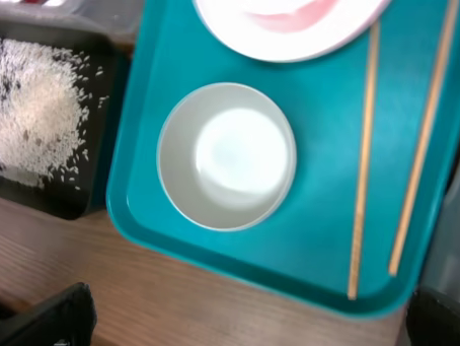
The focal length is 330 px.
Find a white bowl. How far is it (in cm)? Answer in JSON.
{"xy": [227, 155], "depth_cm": 31.4}
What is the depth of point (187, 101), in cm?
27.7
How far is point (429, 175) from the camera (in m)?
0.262
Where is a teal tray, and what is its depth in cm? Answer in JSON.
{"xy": [181, 51], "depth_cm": 33.2}
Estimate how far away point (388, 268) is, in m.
0.276
